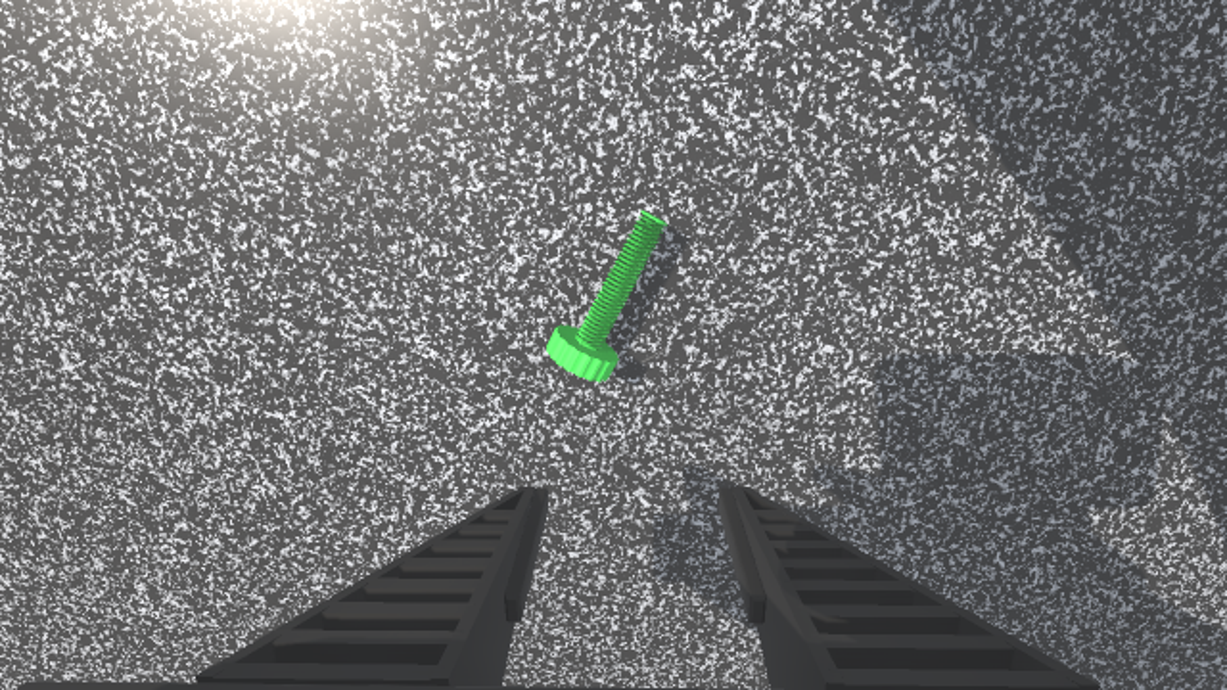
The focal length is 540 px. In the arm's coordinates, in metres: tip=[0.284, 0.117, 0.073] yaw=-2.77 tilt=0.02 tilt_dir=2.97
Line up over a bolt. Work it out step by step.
Bolt: at (604, 311)
Going straight down, the gripper lands at: (629, 384)
Offset right in the picture ≈ -0.006 m
Offset up in the picture ≈ 0.026 m
Picture right, in the arm's axes = (cos(yaw), sin(yaw)) = (cos(-2.77), sin(-2.77)) = (-0.932, -0.363)
Picture up, in the arm's axes = (-sin(yaw), cos(yaw)) = (0.363, -0.932)
Move = offset right × picture right + offset up × picture up = -0.006 × (-0.932, -0.363) + 0.026 × (0.363, -0.932) = (0.015, -0.022) m
Goal = tip + move = (0.284, 0.117) + (0.015, -0.022) = (0.299, 0.095) m
Distance to move = √(0.015² + (-0.022)²) = 0.027 m
Already lined up (within 0.02 m)? 0.027 ≥ 0.02, so no
